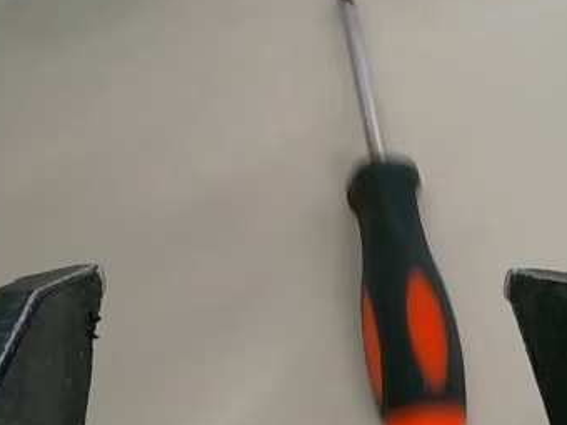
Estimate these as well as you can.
### What distance is the loose screwdriver at x=404, y=305 from the camera at, in cm? Round it. Don't use digits.
nineteen centimetres

### I need to know which is nearer the camera, point x=95, y=310 or point x=454, y=349.
point x=95, y=310

### What depth would a depth sensor at the camera report for point x=44, y=370, in cm? Round it. Don't use digits.
seven centimetres

### Distance of point x=304, y=162 from camera < 10 centimetres? (yes/no)
no

### distance from the loose screwdriver at x=404, y=305 to point x=44, y=370, in cm? Round it. Don't use digits.
fourteen centimetres

### Point x=312, y=189 vs point x=12, y=344: is the first one nearer the camera? (yes/no)
no

### How far from the camera would you say point x=344, y=332 is, in cm? Round it. Don't use digits.
twenty centimetres

### What's the straight distance from point x=95, y=310 over to point x=12, y=344, in cm? Round it. Don't use digits.
four centimetres

